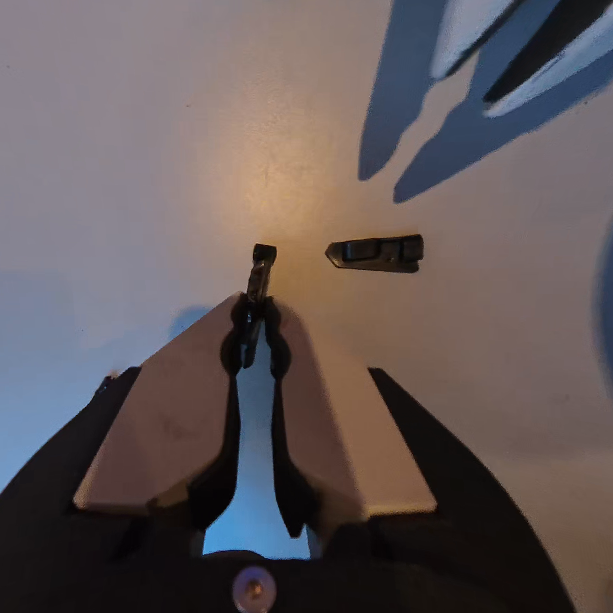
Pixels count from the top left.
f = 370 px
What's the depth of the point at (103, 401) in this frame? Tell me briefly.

The depth is 78 mm.

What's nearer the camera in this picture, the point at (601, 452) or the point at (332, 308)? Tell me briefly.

The point at (332, 308) is nearer.

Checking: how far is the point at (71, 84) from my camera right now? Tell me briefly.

Around 141 mm.

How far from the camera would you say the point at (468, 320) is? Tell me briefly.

Estimated at 177 mm.

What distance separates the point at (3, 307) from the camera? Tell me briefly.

That's 145 mm.

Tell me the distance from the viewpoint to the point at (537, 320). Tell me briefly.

The point at (537, 320) sits about 181 mm away.

